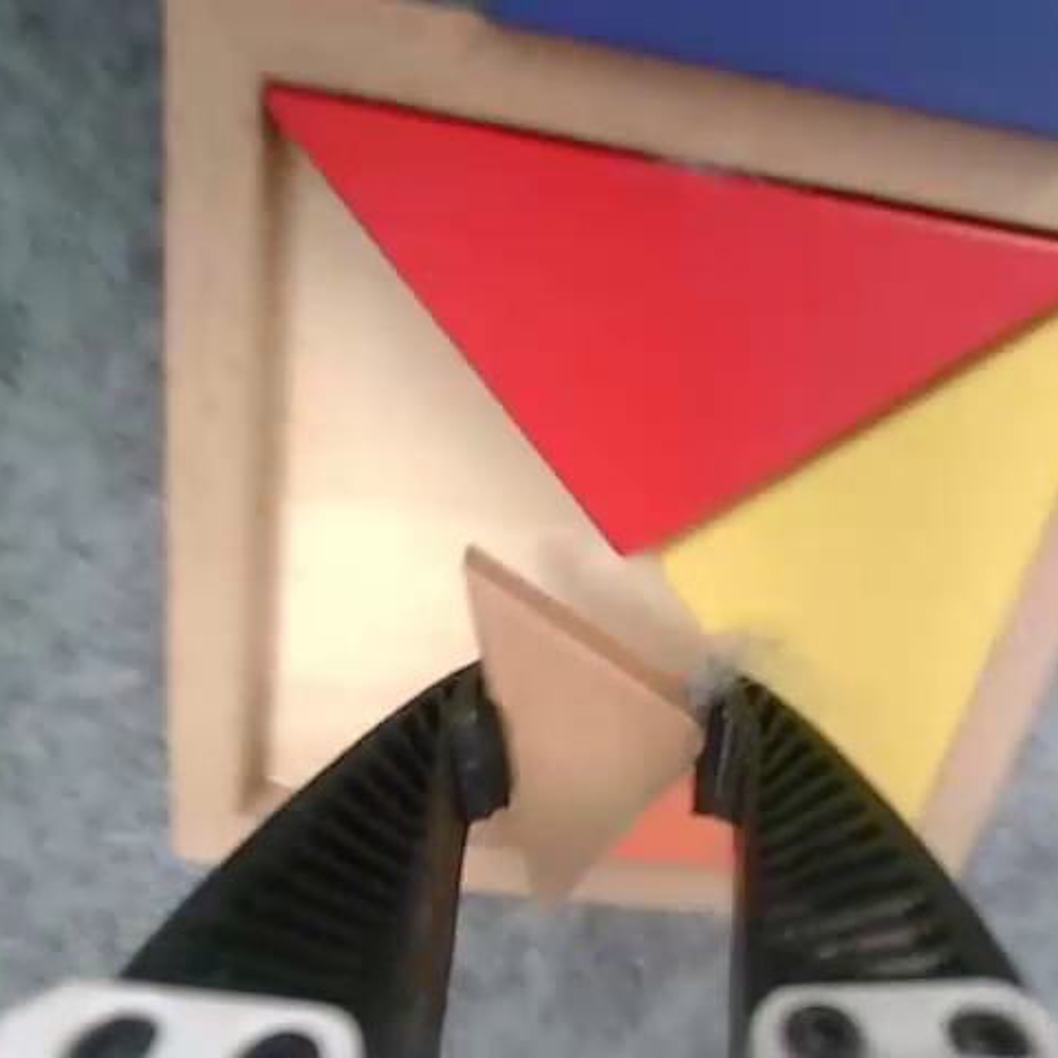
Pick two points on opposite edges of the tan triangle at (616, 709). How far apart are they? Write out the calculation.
True span ≈ 2.2 cm
Opposite edges: (505, 726), (684, 699)
Span in pixels = √((684 - 505)² + (726 - 699)²) = 181 px
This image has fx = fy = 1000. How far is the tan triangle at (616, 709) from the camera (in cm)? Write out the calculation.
Distance = focal length × true span / span in pixels = 1000 × 2.2 / 181 = 12.2 cm
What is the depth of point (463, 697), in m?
0.12
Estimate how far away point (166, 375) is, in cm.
13.1
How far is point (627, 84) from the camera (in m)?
0.12
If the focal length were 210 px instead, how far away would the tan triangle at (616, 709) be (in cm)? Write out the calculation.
Distance = focal length × true span / span in pixels = 210 × 2.2 / 181 = 2.6 cm
